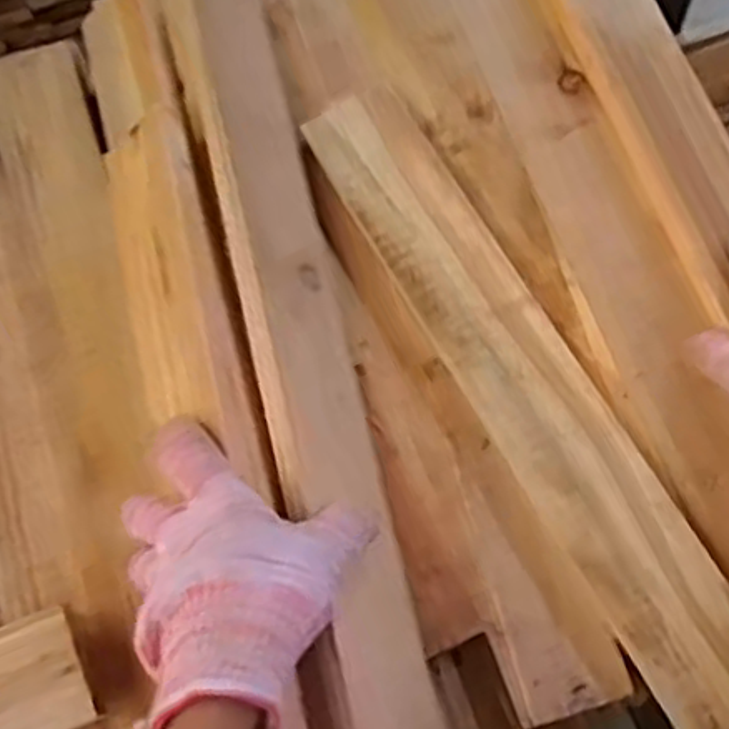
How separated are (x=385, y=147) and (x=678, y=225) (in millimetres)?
181

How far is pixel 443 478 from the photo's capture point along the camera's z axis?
1.798ft

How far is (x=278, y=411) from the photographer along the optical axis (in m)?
0.51

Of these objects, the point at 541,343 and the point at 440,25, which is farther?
the point at 440,25

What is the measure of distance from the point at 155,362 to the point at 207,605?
6.97 inches

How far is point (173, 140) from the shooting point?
0.56 m

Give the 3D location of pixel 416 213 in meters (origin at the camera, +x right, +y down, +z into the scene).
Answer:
(0.031, -0.089, 0.585)

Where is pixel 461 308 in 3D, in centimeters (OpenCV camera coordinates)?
(5.6, -3.2, 56.4)

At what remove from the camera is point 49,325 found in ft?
1.98

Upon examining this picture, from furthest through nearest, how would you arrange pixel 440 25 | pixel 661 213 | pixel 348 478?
pixel 440 25
pixel 661 213
pixel 348 478

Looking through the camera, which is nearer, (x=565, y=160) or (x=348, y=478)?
(x=348, y=478)

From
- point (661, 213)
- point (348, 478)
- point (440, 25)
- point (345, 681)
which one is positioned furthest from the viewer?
point (440, 25)

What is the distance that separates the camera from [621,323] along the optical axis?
0.57 meters

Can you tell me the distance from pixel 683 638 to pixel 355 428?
0.20m

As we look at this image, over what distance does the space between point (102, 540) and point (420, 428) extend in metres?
0.19

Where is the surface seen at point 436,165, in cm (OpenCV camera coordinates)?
(4.4, -12.0, 59.3)

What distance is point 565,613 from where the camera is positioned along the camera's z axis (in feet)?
1.70

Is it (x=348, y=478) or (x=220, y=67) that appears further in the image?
(x=220, y=67)

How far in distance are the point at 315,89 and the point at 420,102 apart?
0.225 feet

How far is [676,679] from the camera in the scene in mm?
482

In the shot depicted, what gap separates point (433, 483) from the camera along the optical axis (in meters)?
0.55

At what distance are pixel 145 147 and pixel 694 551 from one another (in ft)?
1.23

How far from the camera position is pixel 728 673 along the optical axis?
0.48m
